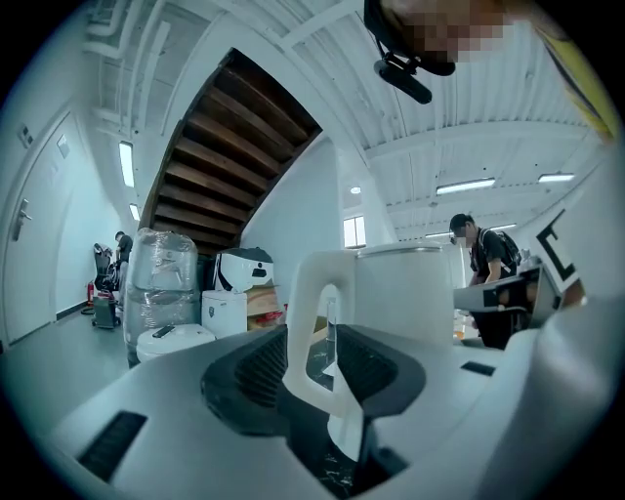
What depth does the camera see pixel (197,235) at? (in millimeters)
1943 millimeters

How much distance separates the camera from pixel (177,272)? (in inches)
34.5 inches

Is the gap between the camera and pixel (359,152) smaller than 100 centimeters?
no

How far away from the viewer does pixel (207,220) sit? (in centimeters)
185.5 centimeters

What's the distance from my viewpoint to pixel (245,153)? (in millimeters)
1408 millimeters

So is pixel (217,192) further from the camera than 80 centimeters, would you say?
yes

